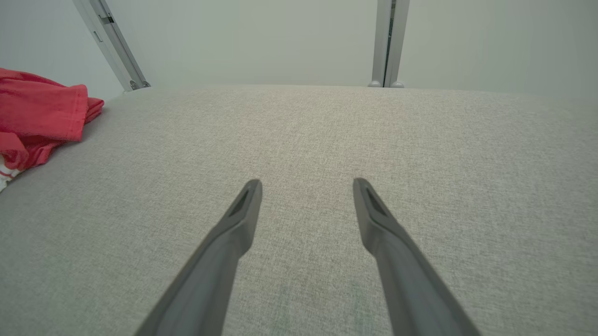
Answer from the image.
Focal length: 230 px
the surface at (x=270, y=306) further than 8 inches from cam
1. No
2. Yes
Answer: 1.
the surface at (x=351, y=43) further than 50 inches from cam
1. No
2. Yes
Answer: 1.
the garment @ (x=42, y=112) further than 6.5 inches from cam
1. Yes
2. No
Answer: 1.
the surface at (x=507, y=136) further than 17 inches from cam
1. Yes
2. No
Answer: 2.
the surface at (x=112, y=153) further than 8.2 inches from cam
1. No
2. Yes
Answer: 2.
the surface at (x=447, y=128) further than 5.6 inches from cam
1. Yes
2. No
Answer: 1.
